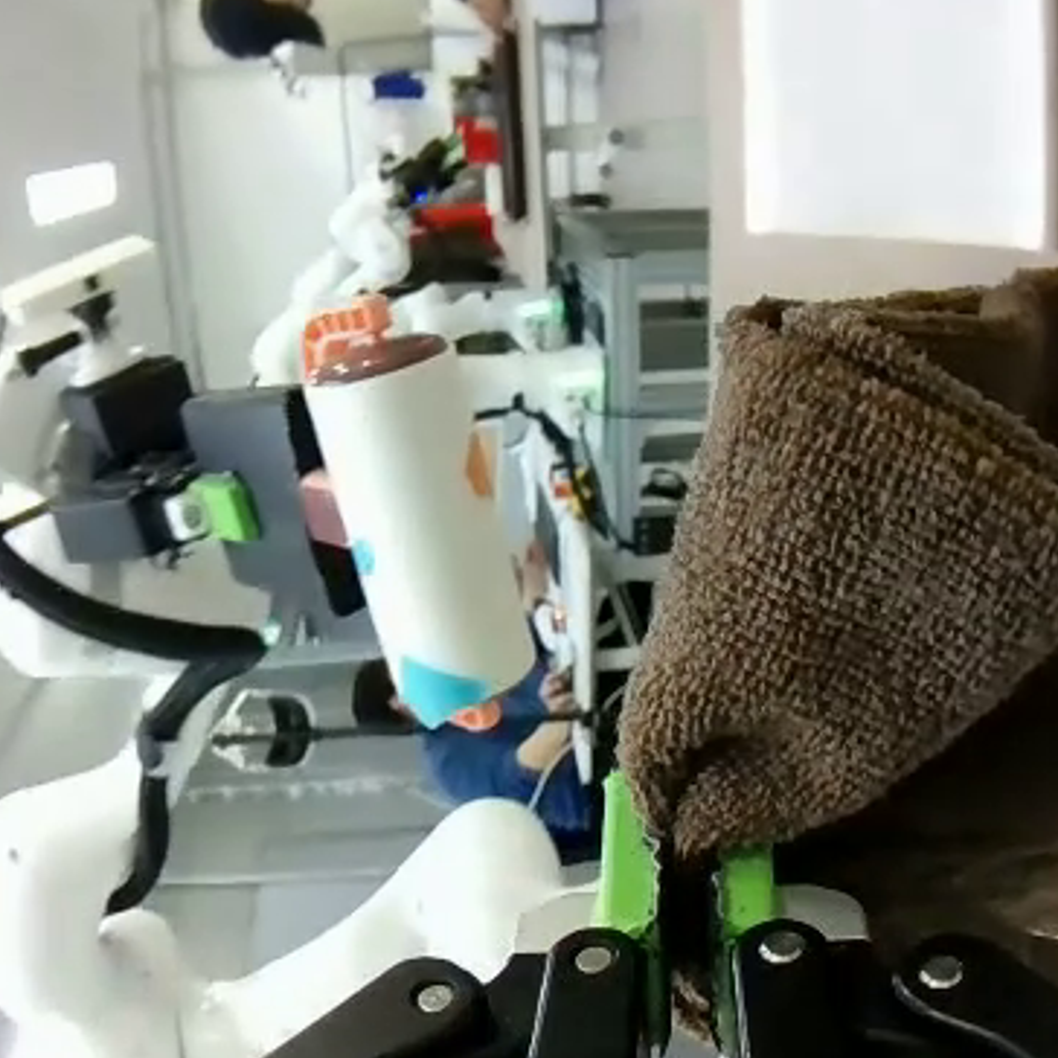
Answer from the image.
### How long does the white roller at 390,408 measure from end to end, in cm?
Best guess, 10.6 cm.

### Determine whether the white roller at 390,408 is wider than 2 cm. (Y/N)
Y.

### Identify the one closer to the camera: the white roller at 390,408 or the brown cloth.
The brown cloth sits closer.

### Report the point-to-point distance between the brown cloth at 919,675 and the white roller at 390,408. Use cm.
Looks like 19.4 cm.

